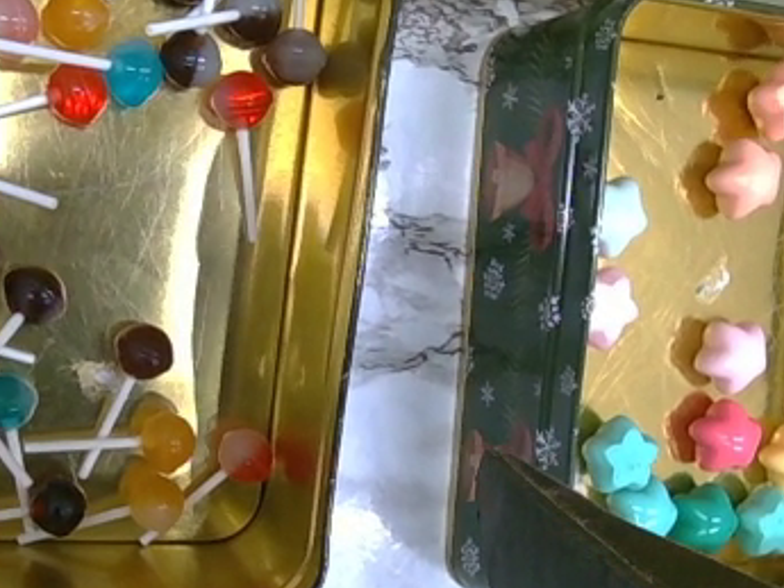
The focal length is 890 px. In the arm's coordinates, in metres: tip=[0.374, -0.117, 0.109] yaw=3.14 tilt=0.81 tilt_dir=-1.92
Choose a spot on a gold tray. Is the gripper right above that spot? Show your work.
Gold tray: pixel (144, 241)
Spot straight below the gripper: (129, 401)
Gap right in the image: about 0.005 m
Gap up in the image: about 0.040 m
Image right, in the arm's axes = (cos(yaw), sin(yaw)) = (cos(3.14), sin(3.14)) = (-1.000, 0.002)
Image up, in the arm's axes = (-sin(yaw), cos(yaw)) = (-0.002, -1.000)
Move = gap right * image right + gap up * image up = 0.005 * (-1.000, 0.002) + 0.040 * (-0.002, -1.000) = (-0.005, -0.040) m
Goal = tip + move = (0.374, -0.117) + (-0.005, -0.040) = (0.369, -0.157) m
Distance to move = sqrt((-0.005)^2 + (-0.040)^2) = 0.040 m
Lined up (within 0.02 m)? 0.040 >= 0.02, so no
